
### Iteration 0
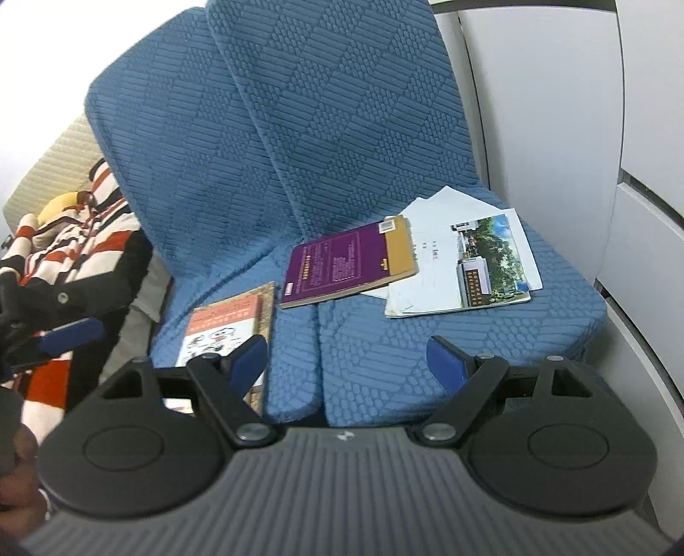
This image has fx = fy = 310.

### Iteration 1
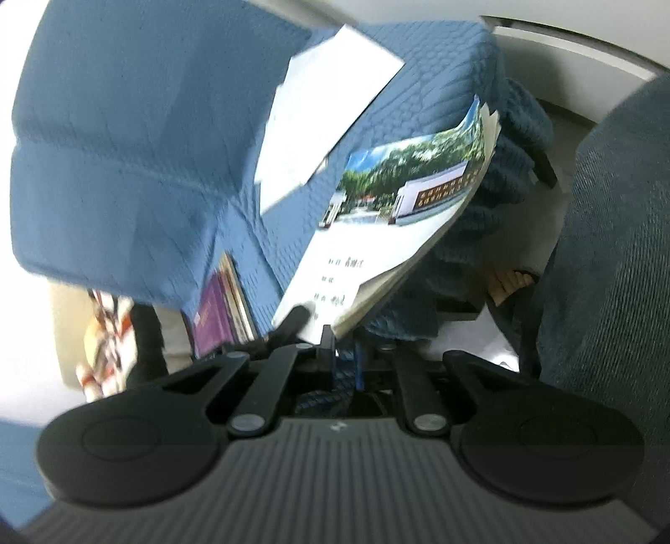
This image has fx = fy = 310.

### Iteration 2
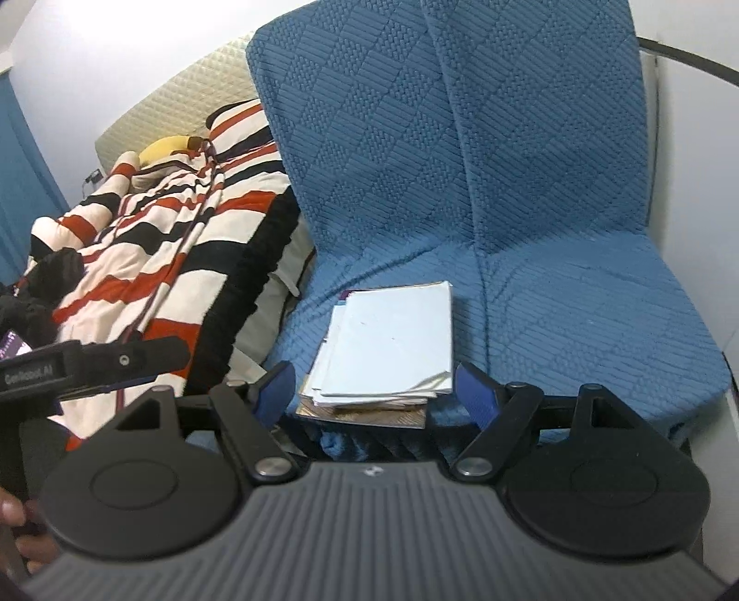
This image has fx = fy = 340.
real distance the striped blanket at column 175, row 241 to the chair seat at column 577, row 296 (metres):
0.817
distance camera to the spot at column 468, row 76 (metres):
0.446
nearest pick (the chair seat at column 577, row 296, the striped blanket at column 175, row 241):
chair seat
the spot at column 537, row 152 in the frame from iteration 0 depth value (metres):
0.465
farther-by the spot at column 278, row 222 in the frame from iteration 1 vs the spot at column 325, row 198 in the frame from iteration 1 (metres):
0.079
